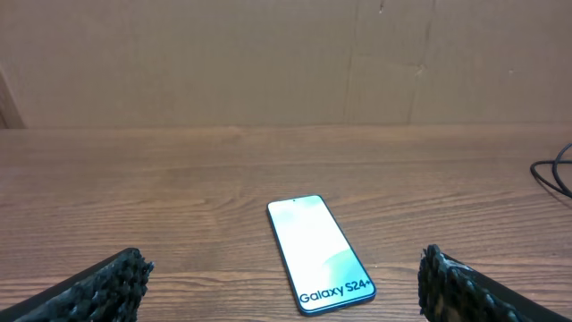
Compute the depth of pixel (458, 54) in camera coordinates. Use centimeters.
57.7 cm
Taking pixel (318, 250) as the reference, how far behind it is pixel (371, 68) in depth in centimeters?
27.3 cm
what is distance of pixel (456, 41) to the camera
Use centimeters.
56.6 cm
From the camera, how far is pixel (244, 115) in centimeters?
61.0 cm
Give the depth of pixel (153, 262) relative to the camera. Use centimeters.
30.3 cm
